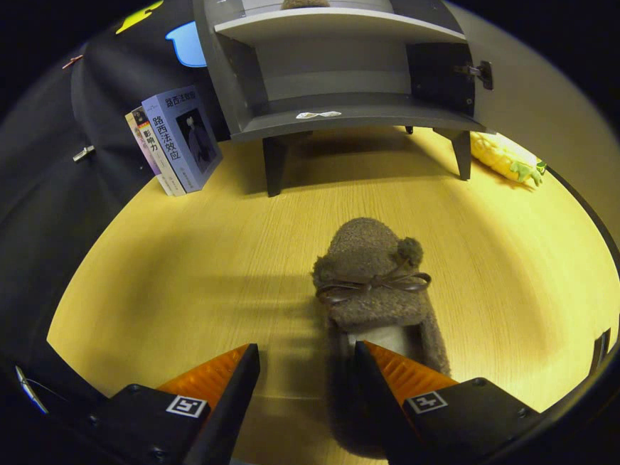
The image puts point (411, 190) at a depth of 13.3 inches.
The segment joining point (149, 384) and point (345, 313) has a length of 10.2 inches.
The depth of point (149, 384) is 6.6 inches.
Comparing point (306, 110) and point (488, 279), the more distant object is point (306, 110).
